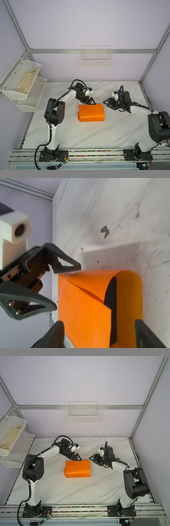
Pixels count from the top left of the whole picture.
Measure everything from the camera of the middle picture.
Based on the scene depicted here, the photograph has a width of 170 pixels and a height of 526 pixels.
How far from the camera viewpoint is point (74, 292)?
197 mm

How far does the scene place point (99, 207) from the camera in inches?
10.80

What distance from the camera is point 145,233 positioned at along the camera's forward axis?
166mm

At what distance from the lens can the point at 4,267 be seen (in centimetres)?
19.3

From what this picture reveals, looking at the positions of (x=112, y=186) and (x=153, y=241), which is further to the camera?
(x=112, y=186)

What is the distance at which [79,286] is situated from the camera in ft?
0.61

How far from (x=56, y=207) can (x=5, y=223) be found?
531 mm

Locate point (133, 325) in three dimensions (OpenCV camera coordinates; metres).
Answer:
(0.085, 0.102, 0.184)

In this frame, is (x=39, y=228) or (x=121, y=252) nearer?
(x=121, y=252)

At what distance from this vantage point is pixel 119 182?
8.44 inches

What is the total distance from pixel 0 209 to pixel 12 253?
65 mm

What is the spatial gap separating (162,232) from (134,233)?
48mm

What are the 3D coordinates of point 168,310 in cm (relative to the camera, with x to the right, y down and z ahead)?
(11.4, 6.1, 13.7)

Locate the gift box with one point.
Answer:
(112,303)

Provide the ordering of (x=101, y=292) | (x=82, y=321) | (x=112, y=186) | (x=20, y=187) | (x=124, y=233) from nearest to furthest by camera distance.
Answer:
(x=101, y=292), (x=82, y=321), (x=124, y=233), (x=112, y=186), (x=20, y=187)

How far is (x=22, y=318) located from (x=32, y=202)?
686mm

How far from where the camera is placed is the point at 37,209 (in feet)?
2.31

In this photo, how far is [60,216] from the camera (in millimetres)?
560
